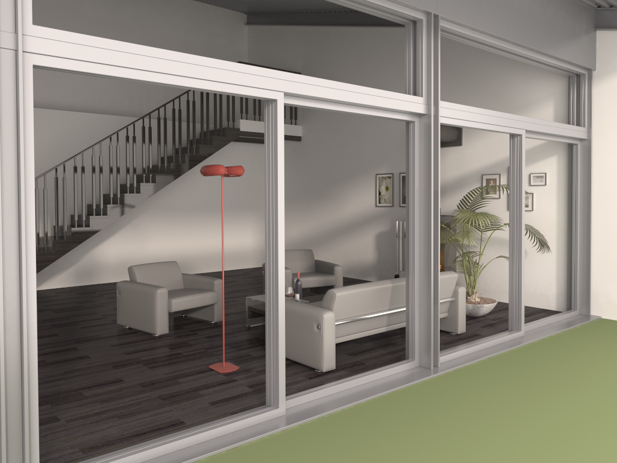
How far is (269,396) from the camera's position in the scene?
3.70 m

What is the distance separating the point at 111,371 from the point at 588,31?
6495 mm

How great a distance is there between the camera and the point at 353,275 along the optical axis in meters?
9.98

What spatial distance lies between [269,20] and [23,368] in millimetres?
10539

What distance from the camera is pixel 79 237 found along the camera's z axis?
8293 mm

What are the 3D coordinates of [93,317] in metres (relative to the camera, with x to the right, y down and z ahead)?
(-2.74, 1.35, 6.79)

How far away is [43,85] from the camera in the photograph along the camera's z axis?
9762mm

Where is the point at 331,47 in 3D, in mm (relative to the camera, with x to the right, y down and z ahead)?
(449, -3149, 10326)

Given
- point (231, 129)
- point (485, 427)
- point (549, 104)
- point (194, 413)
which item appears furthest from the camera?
point (231, 129)

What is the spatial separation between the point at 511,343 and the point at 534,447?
7.61 feet

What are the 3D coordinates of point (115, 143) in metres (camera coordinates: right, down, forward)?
(-3.48, -1.21, 9.62)

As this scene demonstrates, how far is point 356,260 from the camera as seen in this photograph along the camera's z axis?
32.5 ft

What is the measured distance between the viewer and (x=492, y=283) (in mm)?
7773

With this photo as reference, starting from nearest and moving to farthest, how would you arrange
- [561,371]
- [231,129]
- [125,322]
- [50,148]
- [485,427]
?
1. [485,427]
2. [561,371]
3. [125,322]
4. [50,148]
5. [231,129]

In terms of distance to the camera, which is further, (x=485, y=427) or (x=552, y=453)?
(x=485, y=427)

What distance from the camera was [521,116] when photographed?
5596 millimetres

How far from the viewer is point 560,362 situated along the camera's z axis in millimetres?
4872

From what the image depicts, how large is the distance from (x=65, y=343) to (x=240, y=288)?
364cm

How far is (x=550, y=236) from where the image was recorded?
23.3 feet

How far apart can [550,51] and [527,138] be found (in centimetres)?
168

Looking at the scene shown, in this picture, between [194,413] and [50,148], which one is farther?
[50,148]

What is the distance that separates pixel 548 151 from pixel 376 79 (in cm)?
345

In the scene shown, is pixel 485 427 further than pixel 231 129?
No
